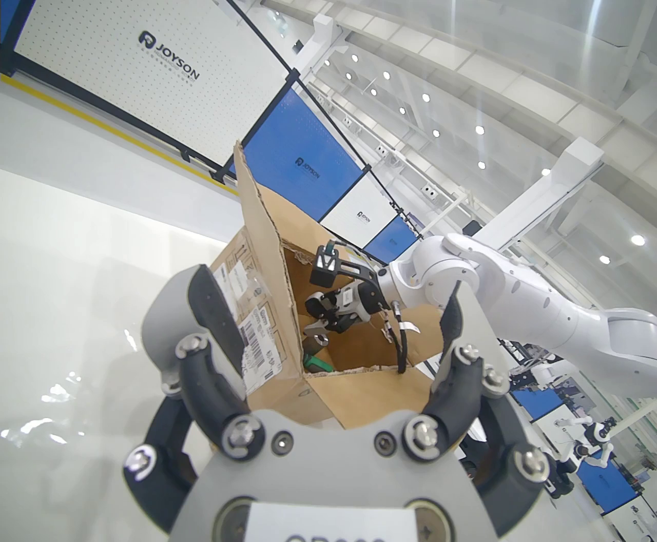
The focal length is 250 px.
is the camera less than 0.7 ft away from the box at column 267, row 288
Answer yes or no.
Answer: No
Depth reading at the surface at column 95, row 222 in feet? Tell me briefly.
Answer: The depth is 1.1 ft.
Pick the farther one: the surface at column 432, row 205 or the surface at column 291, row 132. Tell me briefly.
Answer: The surface at column 432, row 205, it's more distant.
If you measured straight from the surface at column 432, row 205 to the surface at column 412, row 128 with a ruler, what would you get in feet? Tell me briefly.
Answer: Looks like 7.9 ft.
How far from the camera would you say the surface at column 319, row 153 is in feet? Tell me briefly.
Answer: Estimated at 8.6 ft.
